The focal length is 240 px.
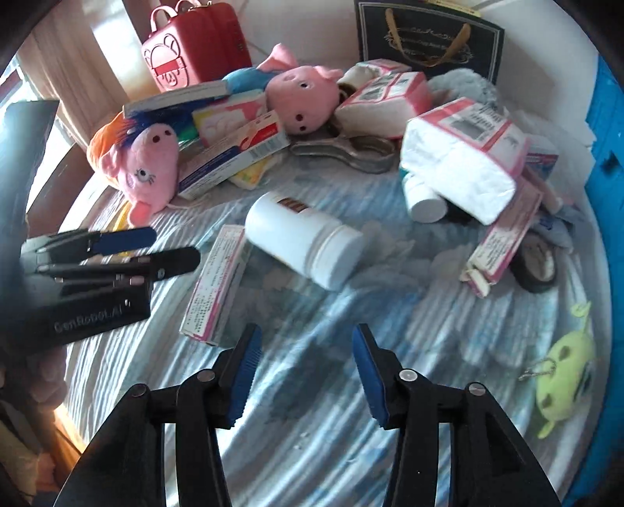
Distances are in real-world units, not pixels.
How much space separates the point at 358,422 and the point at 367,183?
196 millimetres

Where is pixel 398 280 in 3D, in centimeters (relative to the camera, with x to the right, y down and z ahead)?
(6.5, 1.1, 16.4)

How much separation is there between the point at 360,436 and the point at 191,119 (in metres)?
0.338

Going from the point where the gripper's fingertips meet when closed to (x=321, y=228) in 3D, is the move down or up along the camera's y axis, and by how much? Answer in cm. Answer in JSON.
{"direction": "up", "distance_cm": 5.9}

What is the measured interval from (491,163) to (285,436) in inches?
8.43

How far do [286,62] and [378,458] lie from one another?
39.9 centimetres

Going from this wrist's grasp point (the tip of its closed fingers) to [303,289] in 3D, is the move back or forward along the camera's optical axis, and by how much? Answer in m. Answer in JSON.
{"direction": "forward", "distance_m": 0.044}

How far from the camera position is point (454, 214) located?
0.179 m

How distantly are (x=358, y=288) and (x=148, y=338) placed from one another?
18.4 cm

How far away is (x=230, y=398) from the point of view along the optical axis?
69mm

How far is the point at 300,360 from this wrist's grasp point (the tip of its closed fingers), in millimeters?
34

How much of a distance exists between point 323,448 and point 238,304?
0.398ft

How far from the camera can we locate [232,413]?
0.066 meters

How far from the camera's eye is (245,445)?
12.6 centimetres

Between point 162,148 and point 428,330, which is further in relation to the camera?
point 162,148

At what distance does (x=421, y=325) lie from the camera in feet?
0.481

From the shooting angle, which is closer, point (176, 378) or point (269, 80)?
point (176, 378)

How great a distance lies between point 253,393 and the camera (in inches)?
5.68

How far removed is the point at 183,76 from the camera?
1.083 feet

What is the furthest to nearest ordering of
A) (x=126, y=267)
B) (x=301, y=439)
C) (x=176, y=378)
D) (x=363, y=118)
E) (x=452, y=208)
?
(x=363, y=118) > (x=452, y=208) > (x=176, y=378) > (x=301, y=439) > (x=126, y=267)

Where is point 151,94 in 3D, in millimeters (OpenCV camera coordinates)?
(-572, -629, 571)

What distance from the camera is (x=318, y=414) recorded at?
132 millimetres

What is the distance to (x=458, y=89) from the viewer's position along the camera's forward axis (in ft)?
0.585

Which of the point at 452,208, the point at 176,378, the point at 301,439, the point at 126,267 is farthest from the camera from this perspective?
the point at 452,208

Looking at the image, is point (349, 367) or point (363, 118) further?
point (363, 118)

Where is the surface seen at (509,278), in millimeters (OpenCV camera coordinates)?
(164, 10, 145)

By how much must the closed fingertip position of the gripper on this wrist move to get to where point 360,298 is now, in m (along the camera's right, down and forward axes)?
(0.036, -0.014, 0.034)
